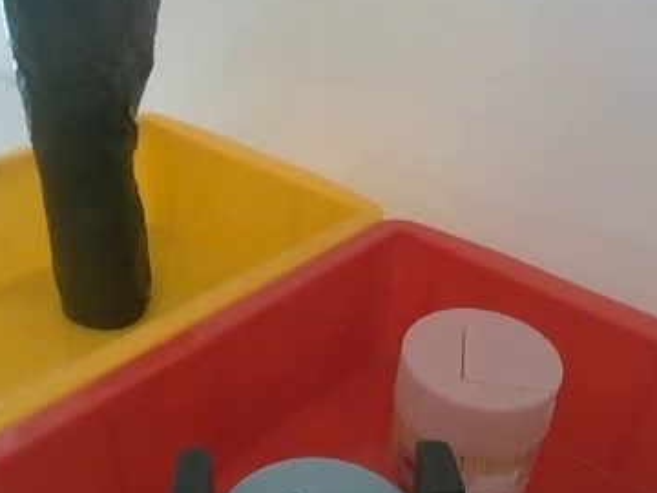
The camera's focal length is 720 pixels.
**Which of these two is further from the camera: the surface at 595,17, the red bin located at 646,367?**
The surface at 595,17.

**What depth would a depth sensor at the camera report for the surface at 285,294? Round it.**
27 centimetres.

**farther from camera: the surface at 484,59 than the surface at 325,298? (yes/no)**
Yes.

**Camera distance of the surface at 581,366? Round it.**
28 centimetres.

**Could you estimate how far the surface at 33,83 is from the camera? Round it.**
29 centimetres.

